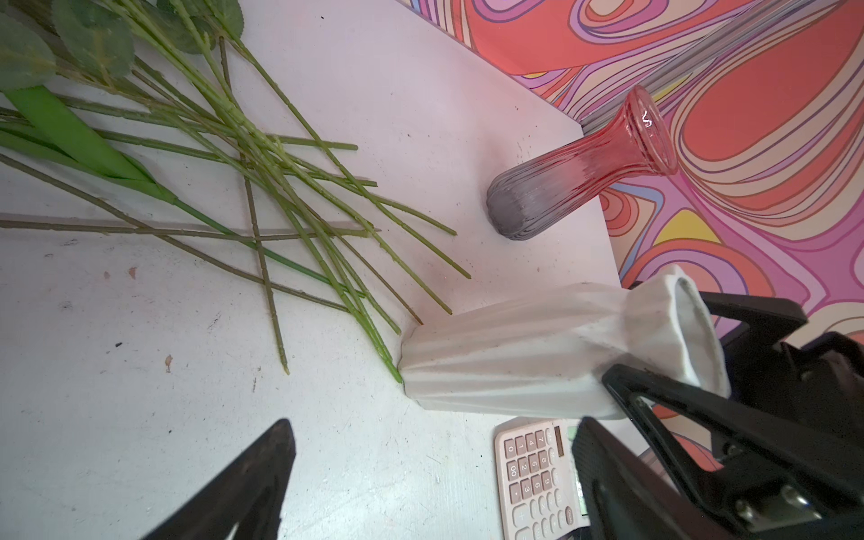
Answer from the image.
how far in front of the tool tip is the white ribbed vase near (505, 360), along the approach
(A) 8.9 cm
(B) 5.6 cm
A
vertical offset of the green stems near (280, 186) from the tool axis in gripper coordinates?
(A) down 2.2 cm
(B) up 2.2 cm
B
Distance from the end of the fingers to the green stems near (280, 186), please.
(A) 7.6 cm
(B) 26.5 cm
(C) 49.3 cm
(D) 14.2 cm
B
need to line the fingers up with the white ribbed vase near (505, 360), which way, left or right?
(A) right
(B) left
A
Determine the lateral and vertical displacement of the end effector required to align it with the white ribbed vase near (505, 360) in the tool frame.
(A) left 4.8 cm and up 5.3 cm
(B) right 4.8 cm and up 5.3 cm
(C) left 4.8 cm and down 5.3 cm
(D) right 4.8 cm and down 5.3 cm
D
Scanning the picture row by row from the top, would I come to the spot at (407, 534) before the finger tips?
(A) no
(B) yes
A
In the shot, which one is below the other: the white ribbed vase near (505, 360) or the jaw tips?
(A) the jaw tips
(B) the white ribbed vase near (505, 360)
A
